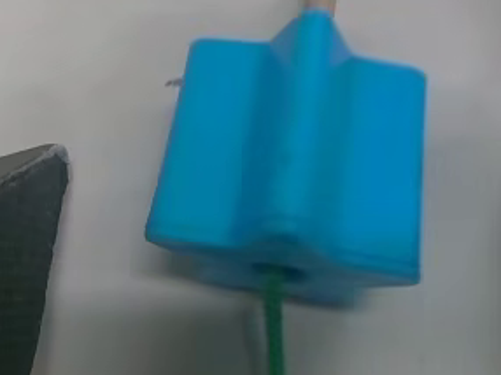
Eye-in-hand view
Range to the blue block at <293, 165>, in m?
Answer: 0.079
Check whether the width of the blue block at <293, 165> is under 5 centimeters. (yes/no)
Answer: yes
